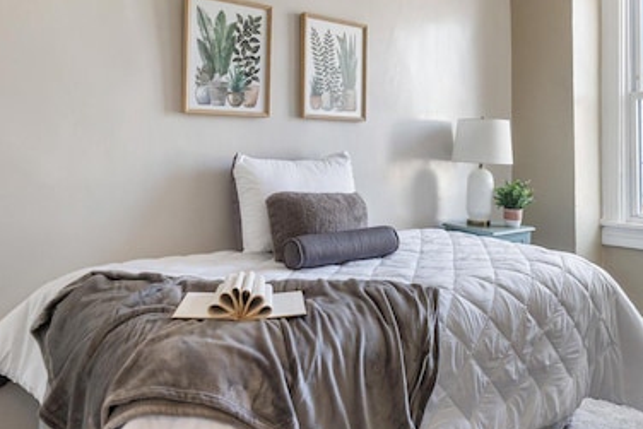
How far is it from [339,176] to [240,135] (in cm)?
48

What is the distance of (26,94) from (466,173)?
2425 millimetres

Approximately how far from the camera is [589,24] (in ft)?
11.3

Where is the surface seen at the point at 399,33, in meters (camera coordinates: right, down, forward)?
(0.44, -1.02, 3.19)

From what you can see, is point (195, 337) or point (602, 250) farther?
point (602, 250)

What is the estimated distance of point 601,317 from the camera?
2094 mm

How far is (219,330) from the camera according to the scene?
129 centimetres

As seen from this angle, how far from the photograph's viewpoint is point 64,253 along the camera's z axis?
2.25 m

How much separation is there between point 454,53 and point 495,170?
32.3 inches

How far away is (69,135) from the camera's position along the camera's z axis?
223 cm

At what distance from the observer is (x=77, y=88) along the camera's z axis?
7.34ft

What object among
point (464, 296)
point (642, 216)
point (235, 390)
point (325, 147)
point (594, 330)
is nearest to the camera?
point (235, 390)

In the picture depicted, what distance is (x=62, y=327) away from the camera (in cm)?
166

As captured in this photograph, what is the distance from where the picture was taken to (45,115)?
2178 millimetres

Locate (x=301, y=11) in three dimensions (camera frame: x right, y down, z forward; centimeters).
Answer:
(-9, -98, 278)

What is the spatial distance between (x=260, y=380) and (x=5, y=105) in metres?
1.49

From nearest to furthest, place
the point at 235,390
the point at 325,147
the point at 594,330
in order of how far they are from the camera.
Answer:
the point at 235,390
the point at 594,330
the point at 325,147

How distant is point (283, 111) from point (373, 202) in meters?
0.73

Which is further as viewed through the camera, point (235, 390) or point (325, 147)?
point (325, 147)

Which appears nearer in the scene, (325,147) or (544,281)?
(544,281)

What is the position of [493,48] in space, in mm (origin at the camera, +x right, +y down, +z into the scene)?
(1128, -1086, 3659)

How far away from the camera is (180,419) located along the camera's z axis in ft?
3.70

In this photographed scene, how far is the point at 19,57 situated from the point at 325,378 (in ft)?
5.28
